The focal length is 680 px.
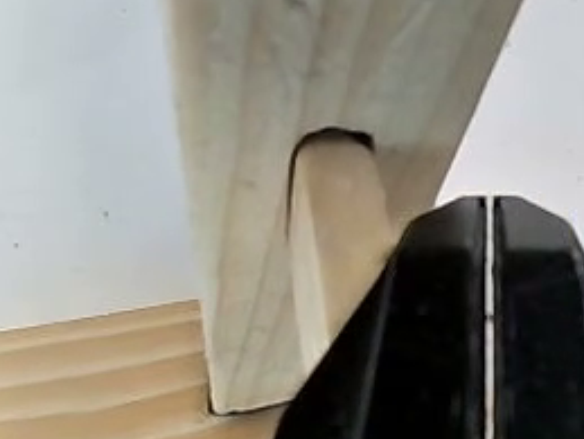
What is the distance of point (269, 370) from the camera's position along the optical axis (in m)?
0.17

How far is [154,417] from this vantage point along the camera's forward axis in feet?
0.65

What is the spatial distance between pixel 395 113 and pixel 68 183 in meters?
0.17

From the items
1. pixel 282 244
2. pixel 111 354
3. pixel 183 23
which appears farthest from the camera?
pixel 111 354

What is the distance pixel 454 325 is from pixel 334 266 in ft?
0.06

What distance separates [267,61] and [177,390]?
0.14 m

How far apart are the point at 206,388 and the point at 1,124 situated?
0.11 metres

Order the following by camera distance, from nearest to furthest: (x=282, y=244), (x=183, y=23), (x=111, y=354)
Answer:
(x=183, y=23) < (x=282, y=244) < (x=111, y=354)

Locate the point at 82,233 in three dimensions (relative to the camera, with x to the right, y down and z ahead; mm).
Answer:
(-60, 3, 230)

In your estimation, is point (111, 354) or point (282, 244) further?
point (111, 354)

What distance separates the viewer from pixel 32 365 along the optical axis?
0.20 m

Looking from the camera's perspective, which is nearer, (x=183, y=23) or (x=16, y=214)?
(x=183, y=23)

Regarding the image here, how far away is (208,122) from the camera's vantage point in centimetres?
9.2

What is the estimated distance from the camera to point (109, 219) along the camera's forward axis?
0.758ft

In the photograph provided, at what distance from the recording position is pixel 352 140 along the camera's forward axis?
0.09 metres

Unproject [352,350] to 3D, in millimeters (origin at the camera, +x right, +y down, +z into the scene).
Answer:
(6, 13, 68)

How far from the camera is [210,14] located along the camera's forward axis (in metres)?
0.07

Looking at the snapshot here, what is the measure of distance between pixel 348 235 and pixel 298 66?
0.02 m

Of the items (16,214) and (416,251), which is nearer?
(416,251)

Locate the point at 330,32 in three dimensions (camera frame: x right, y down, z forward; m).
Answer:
(0.004, -0.022, 0.079)

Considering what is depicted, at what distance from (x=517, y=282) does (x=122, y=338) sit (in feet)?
0.50

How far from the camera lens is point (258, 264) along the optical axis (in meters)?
0.12

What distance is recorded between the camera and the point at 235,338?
0.482 ft
